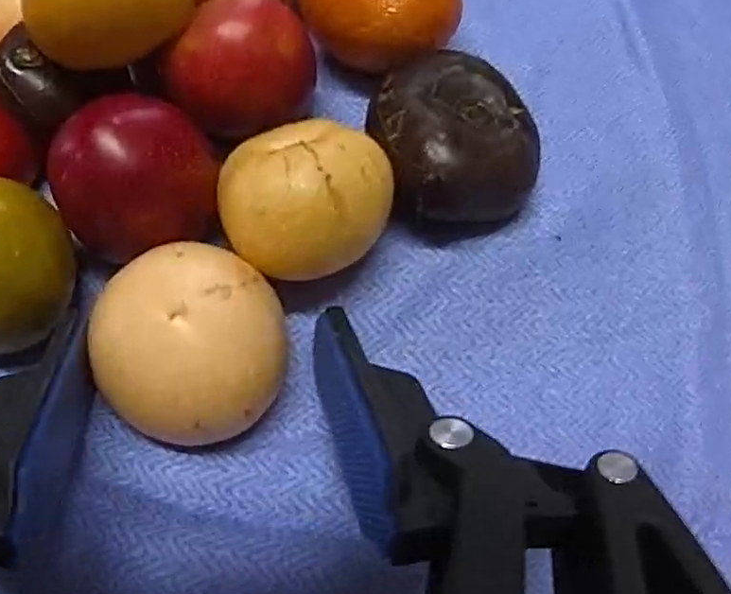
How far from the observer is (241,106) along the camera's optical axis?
13.0cm

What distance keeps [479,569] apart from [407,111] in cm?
10.1

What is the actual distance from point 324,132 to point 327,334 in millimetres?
42

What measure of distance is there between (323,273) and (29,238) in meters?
0.06

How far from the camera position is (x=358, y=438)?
0.308 feet

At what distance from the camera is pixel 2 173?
124 mm

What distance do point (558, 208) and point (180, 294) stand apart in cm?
9.9

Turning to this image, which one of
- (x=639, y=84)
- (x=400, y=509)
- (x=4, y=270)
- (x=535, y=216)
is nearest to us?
(x=400, y=509)

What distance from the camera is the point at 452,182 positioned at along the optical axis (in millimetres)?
128

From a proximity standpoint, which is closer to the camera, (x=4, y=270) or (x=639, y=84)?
(x=4, y=270)

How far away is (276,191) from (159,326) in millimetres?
35

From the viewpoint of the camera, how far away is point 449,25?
0.474ft

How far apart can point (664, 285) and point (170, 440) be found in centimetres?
12.5

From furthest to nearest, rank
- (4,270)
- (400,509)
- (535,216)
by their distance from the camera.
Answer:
(535,216) > (4,270) > (400,509)

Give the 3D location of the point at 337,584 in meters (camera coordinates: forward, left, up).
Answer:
(0.107, 0.002, -0.058)

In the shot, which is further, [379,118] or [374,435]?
[379,118]

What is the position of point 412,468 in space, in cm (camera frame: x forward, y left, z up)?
(8.3, -0.8, -2.5)

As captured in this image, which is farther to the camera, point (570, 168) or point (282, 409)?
point (570, 168)

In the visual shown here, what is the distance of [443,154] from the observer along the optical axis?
12.7 centimetres

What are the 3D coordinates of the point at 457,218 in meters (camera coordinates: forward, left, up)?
(0.134, -0.022, 0.018)

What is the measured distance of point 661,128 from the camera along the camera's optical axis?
0.528ft

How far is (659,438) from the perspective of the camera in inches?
4.94

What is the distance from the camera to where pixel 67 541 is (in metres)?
0.10
